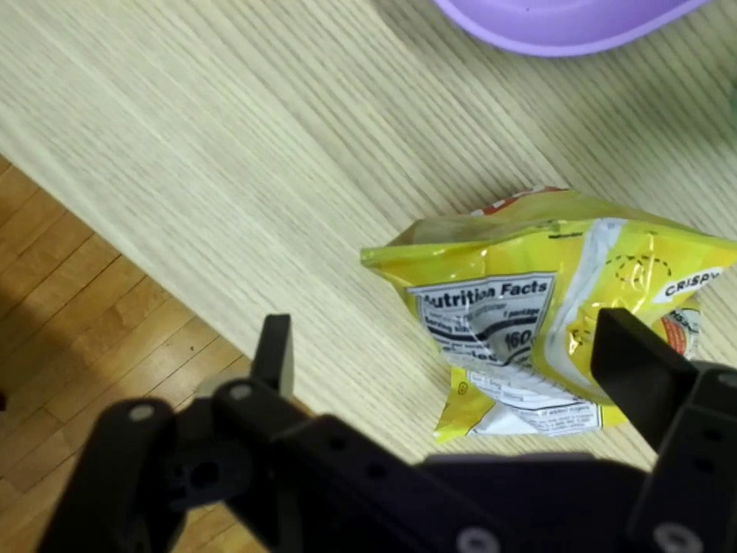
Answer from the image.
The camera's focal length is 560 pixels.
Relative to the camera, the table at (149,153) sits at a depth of 23.1 centimeters.
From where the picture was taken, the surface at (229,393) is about 11.1 centimeters away.
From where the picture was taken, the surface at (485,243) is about 16.1 centimeters away.
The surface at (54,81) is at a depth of 21.9 centimeters.
